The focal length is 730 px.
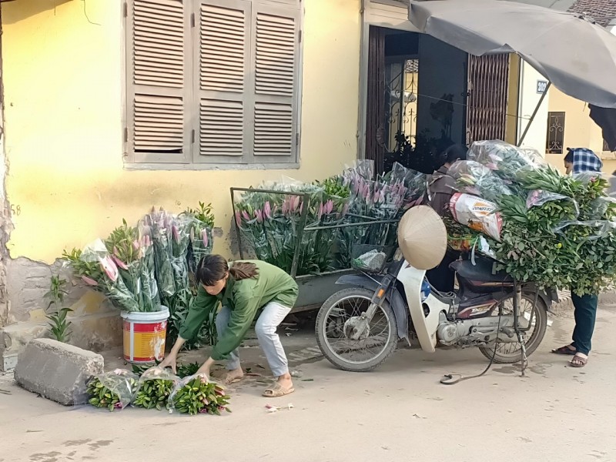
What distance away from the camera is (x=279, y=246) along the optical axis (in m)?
6.57

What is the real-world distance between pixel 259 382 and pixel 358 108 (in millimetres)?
3604

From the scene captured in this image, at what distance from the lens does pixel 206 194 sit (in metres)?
6.71

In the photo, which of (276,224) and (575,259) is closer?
(575,259)

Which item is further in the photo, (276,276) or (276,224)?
(276,224)

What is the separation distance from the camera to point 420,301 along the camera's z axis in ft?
18.7

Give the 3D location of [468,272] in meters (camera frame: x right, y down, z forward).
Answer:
(1.31, 0.34, 5.95)

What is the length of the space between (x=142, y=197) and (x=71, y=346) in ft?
5.22

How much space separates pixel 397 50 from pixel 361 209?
3900mm

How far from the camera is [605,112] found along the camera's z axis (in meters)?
7.20

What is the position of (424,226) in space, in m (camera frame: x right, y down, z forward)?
(0.89, -0.03, 5.57)

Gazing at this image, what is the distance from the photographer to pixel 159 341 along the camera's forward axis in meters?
5.79

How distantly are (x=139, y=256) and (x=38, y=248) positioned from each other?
0.76 meters

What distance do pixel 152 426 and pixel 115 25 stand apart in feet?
10.8

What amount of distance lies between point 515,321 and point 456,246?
781 millimetres

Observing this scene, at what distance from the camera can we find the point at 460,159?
6.62 metres

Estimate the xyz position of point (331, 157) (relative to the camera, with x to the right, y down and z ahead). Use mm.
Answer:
(250, -782, 7777)

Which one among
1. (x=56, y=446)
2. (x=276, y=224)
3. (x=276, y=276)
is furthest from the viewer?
(x=276, y=224)

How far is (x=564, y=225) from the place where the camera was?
217 inches

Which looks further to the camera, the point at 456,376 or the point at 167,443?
the point at 456,376

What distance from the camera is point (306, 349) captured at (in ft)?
21.6

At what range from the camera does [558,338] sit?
721 cm

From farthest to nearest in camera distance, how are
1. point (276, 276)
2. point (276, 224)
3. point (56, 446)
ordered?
point (276, 224)
point (276, 276)
point (56, 446)
